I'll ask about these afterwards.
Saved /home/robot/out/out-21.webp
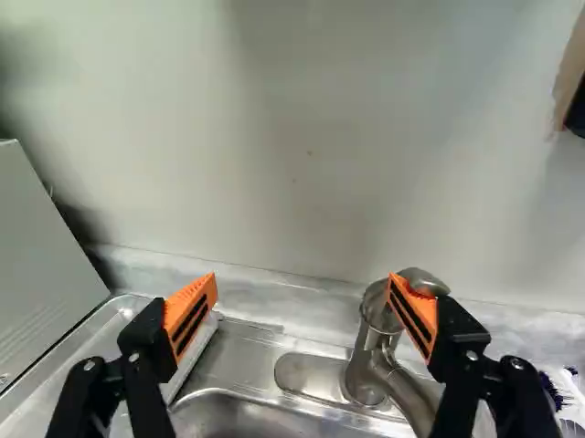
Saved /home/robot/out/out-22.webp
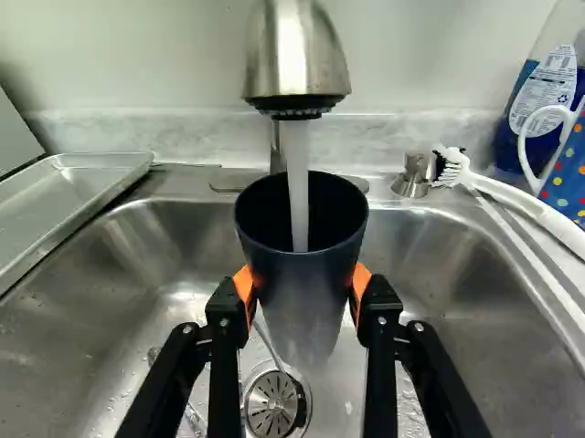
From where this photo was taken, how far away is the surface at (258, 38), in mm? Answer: 94 mm
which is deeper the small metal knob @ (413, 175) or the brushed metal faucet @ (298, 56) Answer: the small metal knob
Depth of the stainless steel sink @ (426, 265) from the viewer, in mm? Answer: 333 mm
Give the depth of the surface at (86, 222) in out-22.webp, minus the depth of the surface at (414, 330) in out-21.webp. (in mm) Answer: 148 mm
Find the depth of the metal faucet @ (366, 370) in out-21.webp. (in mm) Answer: 243 mm
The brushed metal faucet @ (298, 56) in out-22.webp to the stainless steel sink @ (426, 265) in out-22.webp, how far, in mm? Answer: 337 mm
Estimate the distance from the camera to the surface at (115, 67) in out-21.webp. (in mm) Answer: 260 mm
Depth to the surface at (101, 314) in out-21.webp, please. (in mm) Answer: 395 mm
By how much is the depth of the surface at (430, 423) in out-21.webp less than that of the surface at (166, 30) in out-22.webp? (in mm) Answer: 191 mm
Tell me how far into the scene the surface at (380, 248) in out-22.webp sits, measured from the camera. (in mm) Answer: 350 mm
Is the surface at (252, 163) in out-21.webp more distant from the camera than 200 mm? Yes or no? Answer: yes
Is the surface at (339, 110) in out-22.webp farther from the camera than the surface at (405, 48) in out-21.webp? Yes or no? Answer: yes
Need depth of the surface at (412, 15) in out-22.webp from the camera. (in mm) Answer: 289 mm
